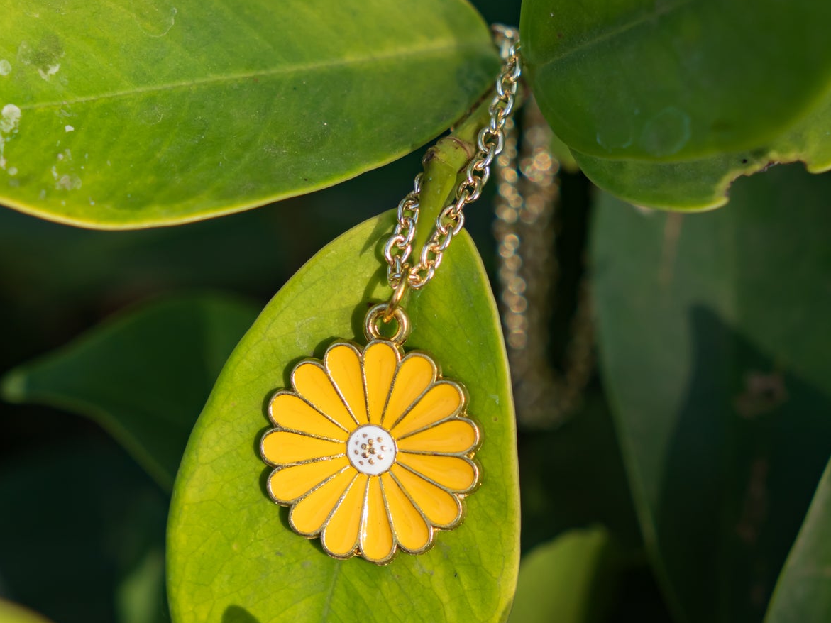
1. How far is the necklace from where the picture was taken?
0.193 m
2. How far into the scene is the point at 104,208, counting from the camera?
0.180 m
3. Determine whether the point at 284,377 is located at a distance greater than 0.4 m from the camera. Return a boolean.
False
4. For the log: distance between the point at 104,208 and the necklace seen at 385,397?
0.037 m
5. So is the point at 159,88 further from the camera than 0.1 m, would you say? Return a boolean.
True
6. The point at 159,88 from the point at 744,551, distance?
0.107 m
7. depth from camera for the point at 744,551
0.240 m
